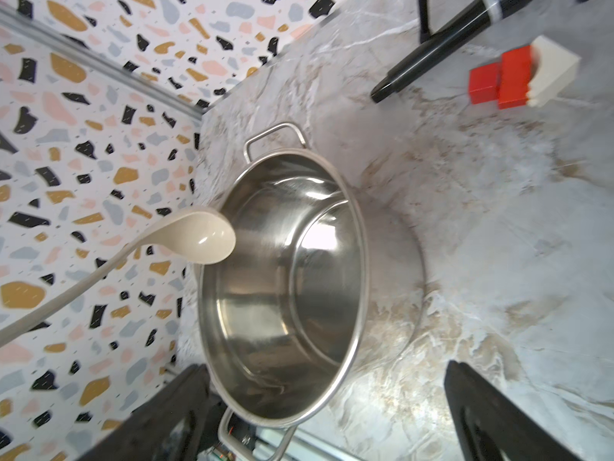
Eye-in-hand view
- the spoon at (208, 239) side relative to gripper (left/right): left
- remaining fingertip advance to the spoon at (208, 239) (centimetres): 17.9
